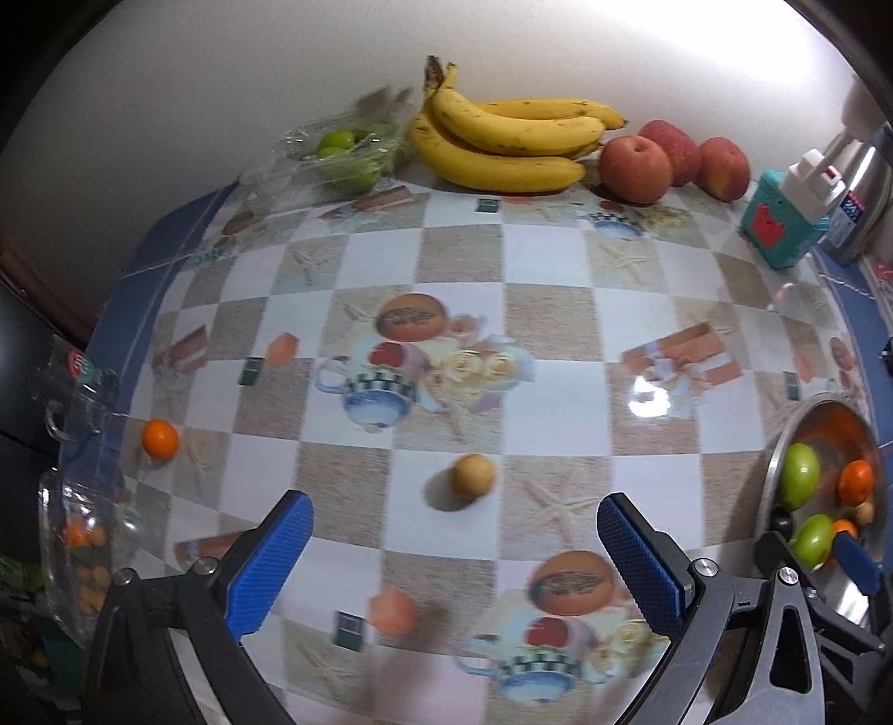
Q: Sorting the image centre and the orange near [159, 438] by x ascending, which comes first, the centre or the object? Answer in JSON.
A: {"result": "the object"}
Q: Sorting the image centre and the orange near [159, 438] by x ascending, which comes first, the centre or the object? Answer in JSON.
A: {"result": "the object"}
